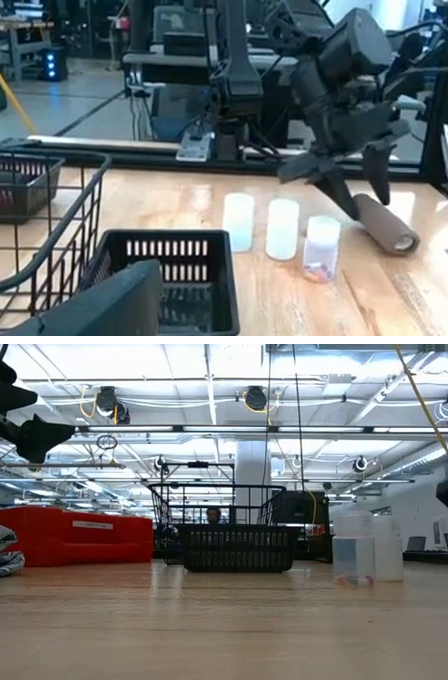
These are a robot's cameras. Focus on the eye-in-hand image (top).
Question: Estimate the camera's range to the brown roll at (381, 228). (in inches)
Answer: 21.1 inches

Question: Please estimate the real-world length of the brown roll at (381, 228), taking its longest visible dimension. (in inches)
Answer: 3.9 inches

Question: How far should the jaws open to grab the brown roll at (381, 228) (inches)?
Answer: 1.6 inches

